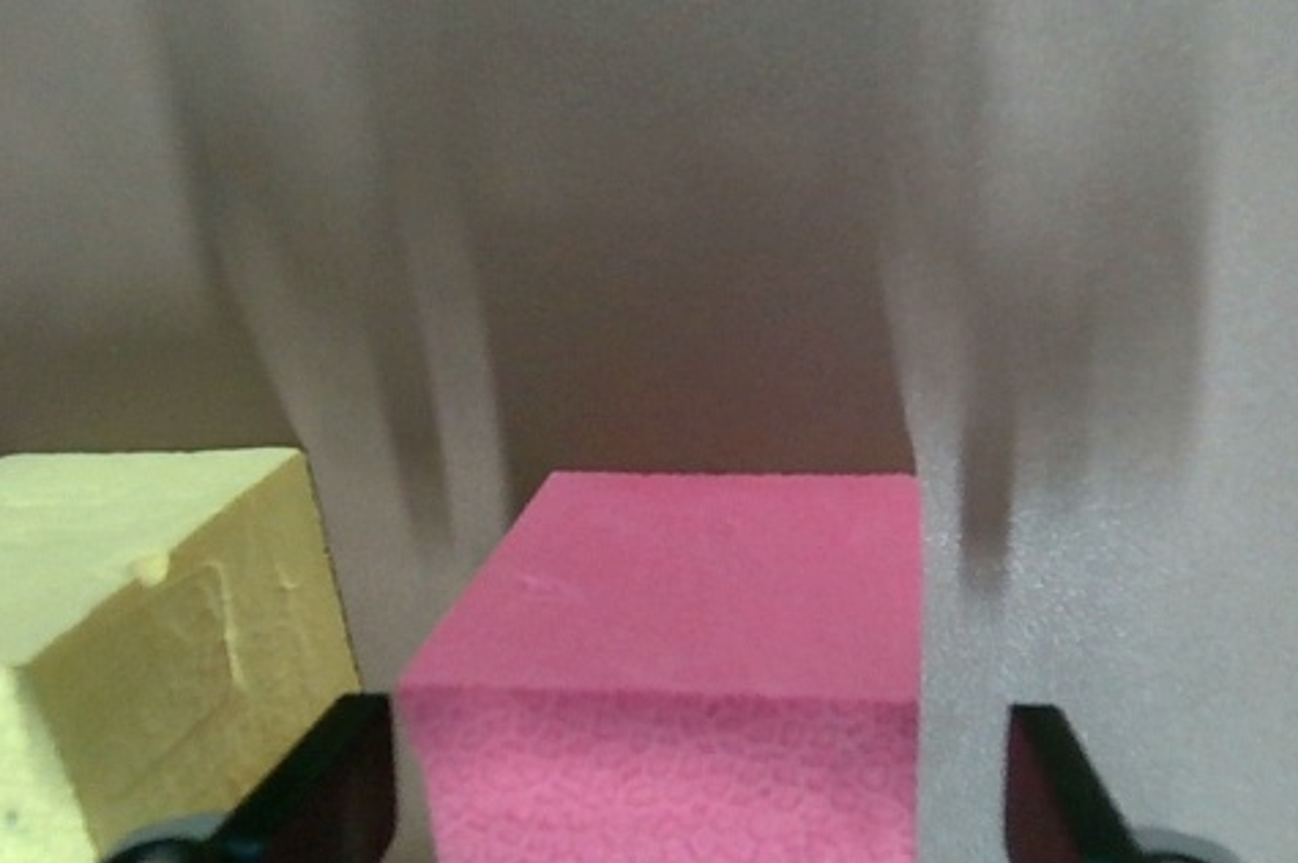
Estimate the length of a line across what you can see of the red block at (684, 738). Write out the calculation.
Real size ≈ 5.7 cm
Edges: (411, 738), (916, 738)
Size in the image = 916 - 411 = 505 px
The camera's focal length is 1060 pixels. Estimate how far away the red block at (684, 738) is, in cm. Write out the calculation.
Distance from the camera = focal length * real size / size in the image = 1060 * 5.7 / 505 = 12.0 cm
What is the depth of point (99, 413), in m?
0.183
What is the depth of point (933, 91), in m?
0.150
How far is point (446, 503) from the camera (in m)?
0.181
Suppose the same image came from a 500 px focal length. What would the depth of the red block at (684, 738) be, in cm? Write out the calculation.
Distance from the camera = focal length * real size / size in the image = 500 * 5.7 / 505 = 5.6 cm
